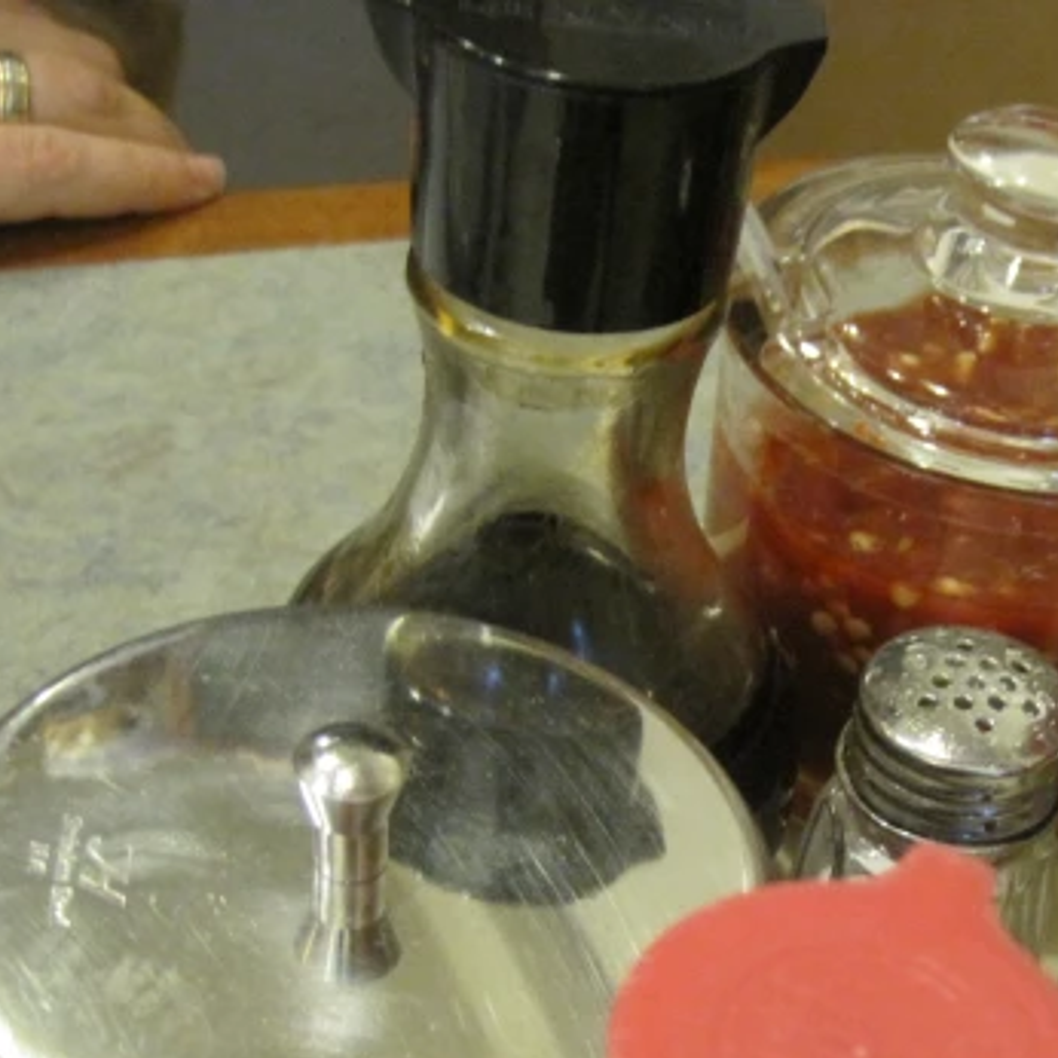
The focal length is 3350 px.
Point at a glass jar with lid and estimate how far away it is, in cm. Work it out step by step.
Location: (986, 420)
Edges: (808, 793), (1041, 108)
Apparent size = √((1041 - 808)² + (793 - 108)²) = 724 px
Actual size ≈ 10.2 cm
Depth = focal length · actual size / apparent size = 3350 · 10.2 / 724 = 47.2 cm
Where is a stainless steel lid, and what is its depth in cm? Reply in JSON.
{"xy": [310, 909], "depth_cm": 38.7}
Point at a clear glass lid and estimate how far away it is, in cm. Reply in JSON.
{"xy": [1010, 316], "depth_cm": 47.4}
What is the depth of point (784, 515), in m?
0.478
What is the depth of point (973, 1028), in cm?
30.7
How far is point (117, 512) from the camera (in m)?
0.570
